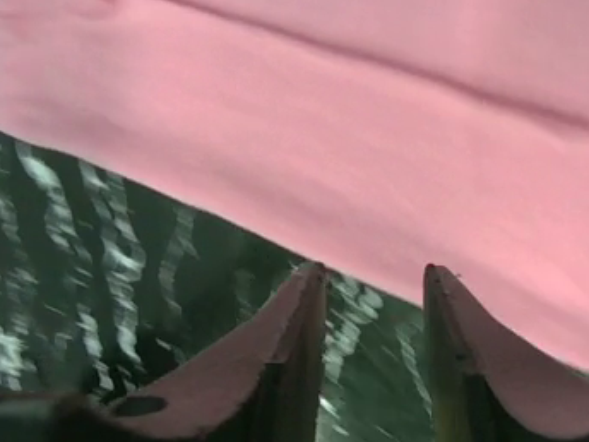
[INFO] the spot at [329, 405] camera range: 35.5 cm
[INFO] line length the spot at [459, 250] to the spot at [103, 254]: 23.0 cm
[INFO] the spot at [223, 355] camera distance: 9.7 cm
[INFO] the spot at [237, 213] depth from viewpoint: 34.3 cm
